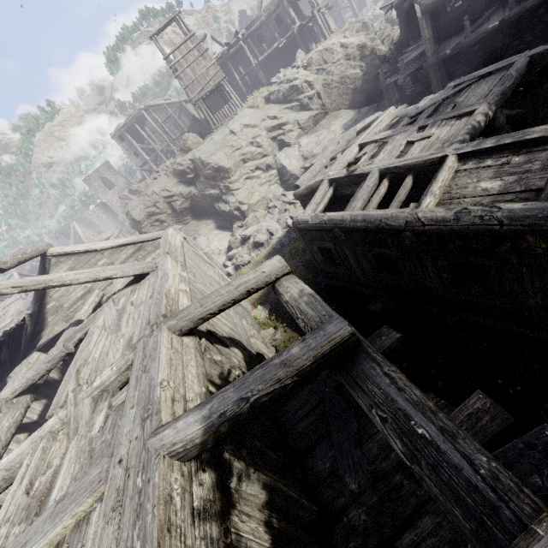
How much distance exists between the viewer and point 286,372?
294cm

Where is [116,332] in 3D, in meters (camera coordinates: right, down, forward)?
(-3.62, 1.35, 6.29)

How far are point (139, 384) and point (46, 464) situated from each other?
2007mm

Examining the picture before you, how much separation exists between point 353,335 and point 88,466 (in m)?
3.74

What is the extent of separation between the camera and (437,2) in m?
12.5

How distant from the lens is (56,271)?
1216cm

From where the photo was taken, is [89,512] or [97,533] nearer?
[97,533]

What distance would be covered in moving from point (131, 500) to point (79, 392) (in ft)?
10.3

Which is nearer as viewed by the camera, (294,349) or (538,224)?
(294,349)

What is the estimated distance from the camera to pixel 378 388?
272 cm

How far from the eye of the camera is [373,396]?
8.87 feet

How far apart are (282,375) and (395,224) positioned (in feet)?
16.1

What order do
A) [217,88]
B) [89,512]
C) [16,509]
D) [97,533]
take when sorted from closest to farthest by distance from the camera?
[97,533], [89,512], [16,509], [217,88]

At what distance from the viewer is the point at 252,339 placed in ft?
30.2

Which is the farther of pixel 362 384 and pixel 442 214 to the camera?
pixel 442 214

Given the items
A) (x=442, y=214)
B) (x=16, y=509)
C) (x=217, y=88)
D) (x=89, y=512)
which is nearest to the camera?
(x=89, y=512)

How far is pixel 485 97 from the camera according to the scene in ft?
25.1

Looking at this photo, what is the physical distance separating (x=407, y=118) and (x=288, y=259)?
25.8ft

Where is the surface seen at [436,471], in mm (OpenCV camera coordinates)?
(1192, 1450, 2014)

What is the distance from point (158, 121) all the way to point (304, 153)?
34.5 metres

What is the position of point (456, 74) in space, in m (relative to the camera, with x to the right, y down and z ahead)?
(10.32, -11.23, 15.46)

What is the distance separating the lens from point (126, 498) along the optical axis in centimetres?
249

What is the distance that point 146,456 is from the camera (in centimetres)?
274
